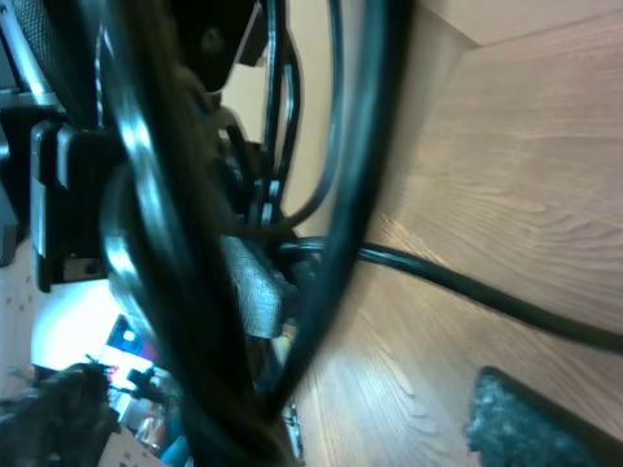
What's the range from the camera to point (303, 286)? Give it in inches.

4.8 in

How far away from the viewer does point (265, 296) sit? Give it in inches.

4.6 in

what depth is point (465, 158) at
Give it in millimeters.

708 mm

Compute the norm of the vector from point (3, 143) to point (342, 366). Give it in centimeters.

67.6 cm

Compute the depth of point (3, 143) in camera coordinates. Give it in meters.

0.203 m

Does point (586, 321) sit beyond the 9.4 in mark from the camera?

yes

